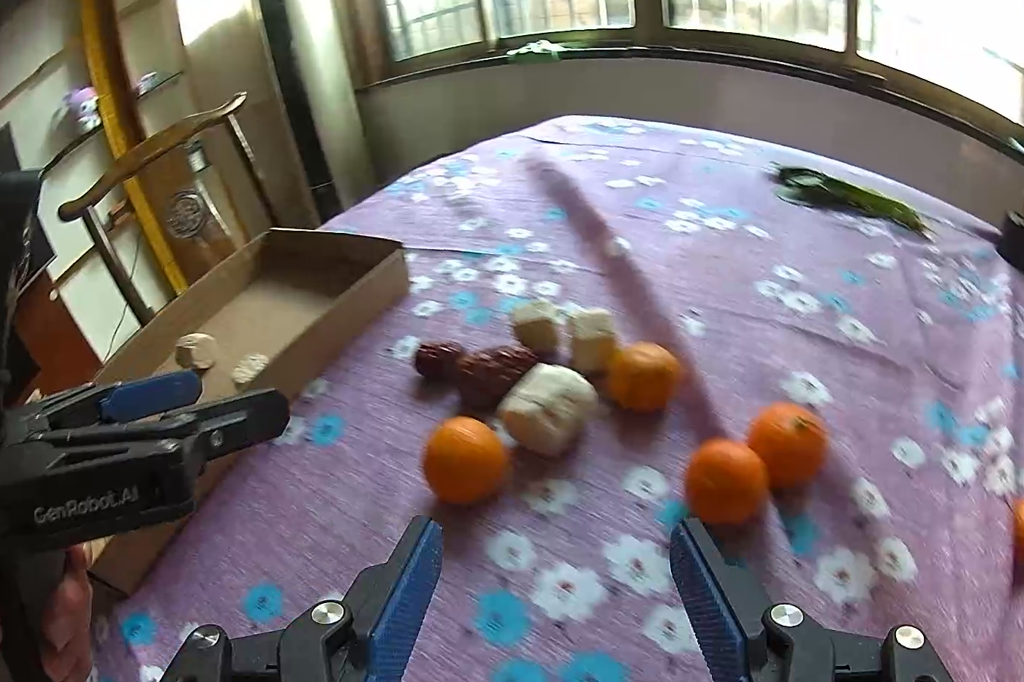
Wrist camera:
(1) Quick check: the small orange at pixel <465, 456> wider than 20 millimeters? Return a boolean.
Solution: True
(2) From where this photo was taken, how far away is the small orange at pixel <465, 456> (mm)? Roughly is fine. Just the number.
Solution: 171
